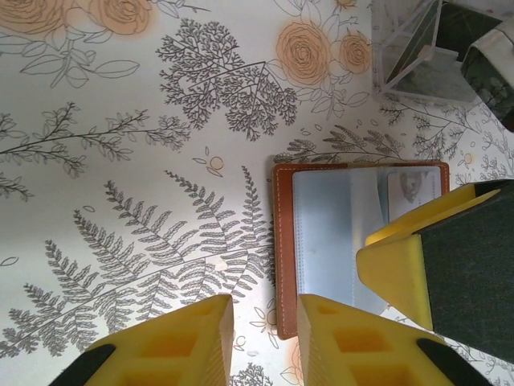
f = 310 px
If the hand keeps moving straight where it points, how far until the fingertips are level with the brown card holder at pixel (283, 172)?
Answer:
Roughly 10.3 centimetres
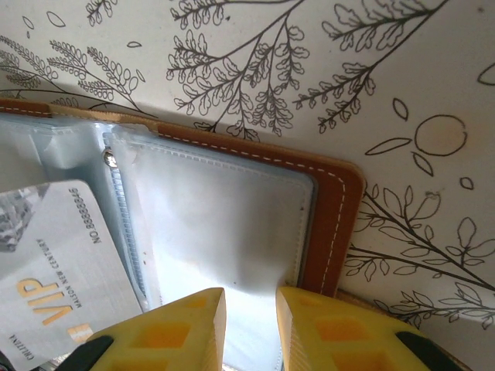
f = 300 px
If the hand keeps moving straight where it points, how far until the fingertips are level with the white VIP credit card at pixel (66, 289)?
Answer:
Roughly 1.9 centimetres
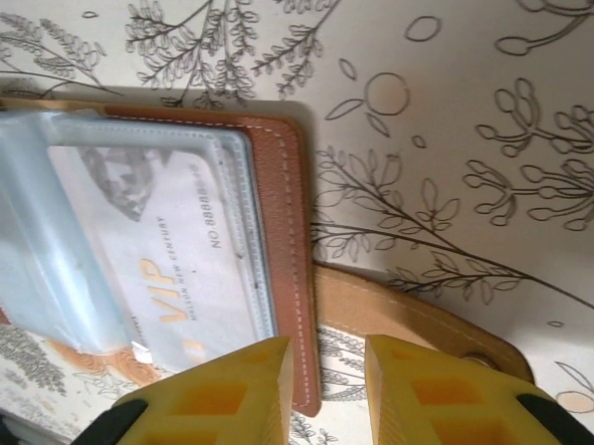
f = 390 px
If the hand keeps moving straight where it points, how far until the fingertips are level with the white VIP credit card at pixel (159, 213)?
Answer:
Roughly 2.6 centimetres
